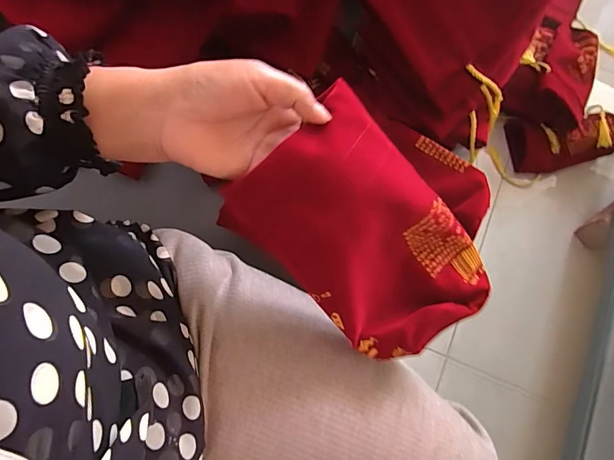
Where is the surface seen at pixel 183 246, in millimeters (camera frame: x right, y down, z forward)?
(-120, 16, 406)

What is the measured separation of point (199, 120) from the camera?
264 mm

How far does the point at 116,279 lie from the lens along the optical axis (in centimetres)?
31.0

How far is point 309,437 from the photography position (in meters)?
0.34

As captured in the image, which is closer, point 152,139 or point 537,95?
point 152,139

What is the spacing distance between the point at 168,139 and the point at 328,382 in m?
0.23

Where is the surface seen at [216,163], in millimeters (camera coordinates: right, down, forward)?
(-60, -44, 278)

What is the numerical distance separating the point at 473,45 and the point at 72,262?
39.4 centimetres

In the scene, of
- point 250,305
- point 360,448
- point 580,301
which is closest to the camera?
point 360,448

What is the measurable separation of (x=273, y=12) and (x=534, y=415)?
0.77 metres

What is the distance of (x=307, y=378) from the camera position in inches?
13.81

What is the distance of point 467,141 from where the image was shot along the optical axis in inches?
18.42

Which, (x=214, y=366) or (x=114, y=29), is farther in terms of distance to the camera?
(x=114, y=29)

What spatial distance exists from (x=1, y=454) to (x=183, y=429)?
0.500ft

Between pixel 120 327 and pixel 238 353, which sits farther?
pixel 238 353

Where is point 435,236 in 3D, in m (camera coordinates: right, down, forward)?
(0.103, 0.005, 0.337)

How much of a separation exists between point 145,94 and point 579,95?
2.753 ft

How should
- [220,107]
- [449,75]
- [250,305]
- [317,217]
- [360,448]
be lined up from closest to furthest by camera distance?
[220,107] → [317,217] → [360,448] → [250,305] → [449,75]

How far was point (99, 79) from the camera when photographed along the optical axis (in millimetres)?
263

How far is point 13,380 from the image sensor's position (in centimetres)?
15.9

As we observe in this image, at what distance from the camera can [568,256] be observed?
33.68 inches

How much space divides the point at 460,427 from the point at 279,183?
0.27 m

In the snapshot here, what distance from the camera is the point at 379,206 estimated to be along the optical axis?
29.8 cm
